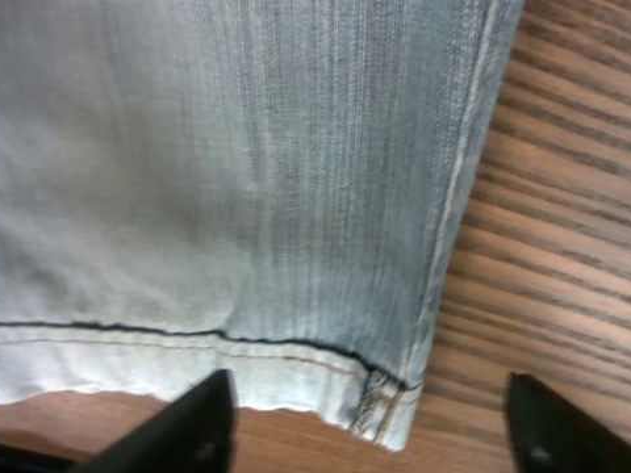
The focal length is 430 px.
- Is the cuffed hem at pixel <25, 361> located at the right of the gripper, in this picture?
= no
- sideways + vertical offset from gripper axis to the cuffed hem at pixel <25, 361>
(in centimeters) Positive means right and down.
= [-12.9, 3.5]
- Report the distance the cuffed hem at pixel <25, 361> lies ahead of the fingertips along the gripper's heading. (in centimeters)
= 4.8
